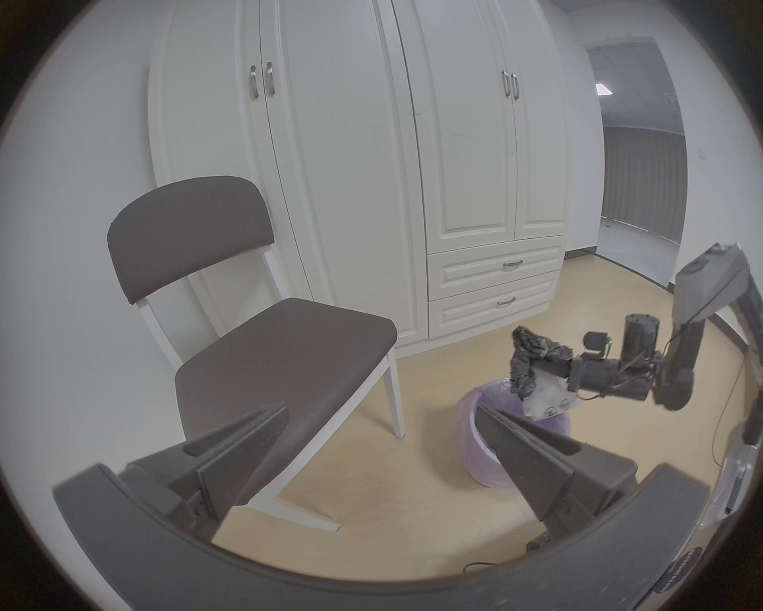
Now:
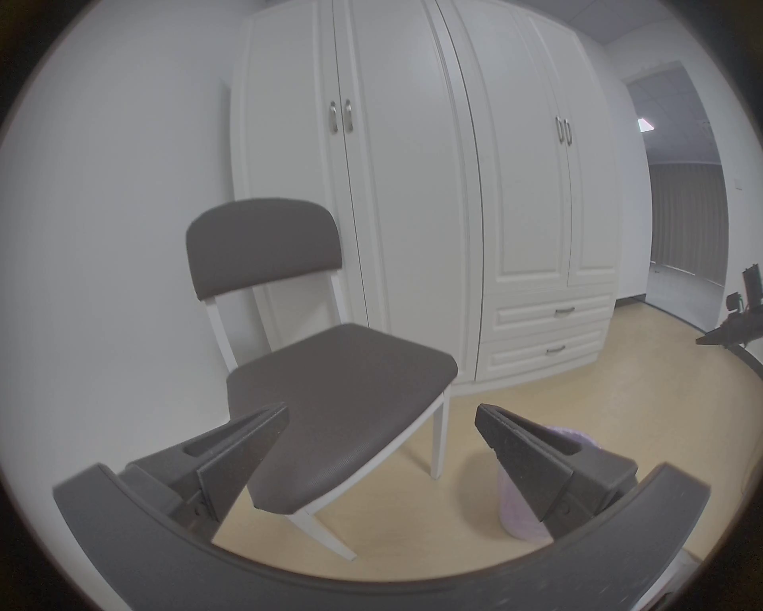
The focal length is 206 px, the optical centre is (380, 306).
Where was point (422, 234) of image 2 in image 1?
[357, 195]
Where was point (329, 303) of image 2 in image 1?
[267, 280]
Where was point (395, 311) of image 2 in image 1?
[337, 279]
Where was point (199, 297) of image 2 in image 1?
[130, 300]
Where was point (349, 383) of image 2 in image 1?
[287, 361]
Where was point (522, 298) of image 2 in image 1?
[467, 254]
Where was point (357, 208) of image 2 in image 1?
[284, 175]
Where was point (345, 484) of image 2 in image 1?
[296, 462]
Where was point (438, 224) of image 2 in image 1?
[373, 184]
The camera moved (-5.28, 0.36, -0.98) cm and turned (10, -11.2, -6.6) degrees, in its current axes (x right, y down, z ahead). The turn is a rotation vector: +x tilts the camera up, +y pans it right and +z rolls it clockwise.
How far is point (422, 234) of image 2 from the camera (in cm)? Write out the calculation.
In image 1: (357, 195)
Lens distortion: too large to triangulate
Depth by eye ≈ 60.3 cm
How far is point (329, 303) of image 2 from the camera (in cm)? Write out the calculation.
In image 1: (267, 280)
Lens distortion: too large to triangulate
Depth by eye ≈ 67.8 cm
